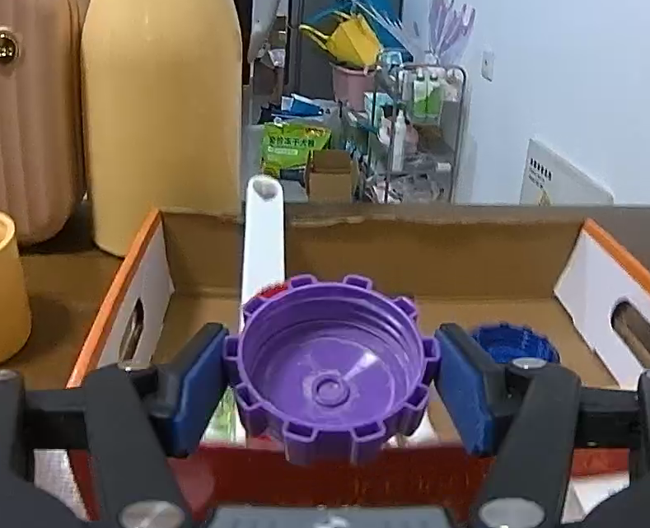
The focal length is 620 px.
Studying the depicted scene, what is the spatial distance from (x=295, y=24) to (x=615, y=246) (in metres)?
2.79

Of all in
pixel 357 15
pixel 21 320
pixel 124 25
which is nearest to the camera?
pixel 21 320

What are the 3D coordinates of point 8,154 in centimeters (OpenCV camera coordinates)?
(-25.8, -8.3, 45.0)

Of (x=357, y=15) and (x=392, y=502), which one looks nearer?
(x=392, y=502)

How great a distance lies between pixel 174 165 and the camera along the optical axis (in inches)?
18.89

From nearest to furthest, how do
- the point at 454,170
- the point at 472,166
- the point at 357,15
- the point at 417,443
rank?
the point at 417,443, the point at 472,166, the point at 454,170, the point at 357,15

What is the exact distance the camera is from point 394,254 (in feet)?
1.49

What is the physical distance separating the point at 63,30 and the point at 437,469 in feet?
1.35

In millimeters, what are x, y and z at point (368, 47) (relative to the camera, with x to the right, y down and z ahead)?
(187, -923, 2520)

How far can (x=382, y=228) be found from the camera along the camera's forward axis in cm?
44.4

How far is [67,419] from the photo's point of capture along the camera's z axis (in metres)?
0.10

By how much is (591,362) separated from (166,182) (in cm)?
35.2

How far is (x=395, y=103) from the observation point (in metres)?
2.11

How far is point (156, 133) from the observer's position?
0.46 metres

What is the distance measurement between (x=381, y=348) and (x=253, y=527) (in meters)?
0.10

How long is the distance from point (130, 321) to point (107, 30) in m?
0.23

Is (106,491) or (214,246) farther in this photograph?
(214,246)

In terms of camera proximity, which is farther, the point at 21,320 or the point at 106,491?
the point at 21,320

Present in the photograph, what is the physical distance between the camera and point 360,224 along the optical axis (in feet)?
1.45

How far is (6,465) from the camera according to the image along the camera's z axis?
0.07 meters

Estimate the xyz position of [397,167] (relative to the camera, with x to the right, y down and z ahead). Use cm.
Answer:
(26.1, -34.4, 218.7)

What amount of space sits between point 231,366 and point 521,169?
1.64 m

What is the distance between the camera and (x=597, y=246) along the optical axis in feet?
1.41
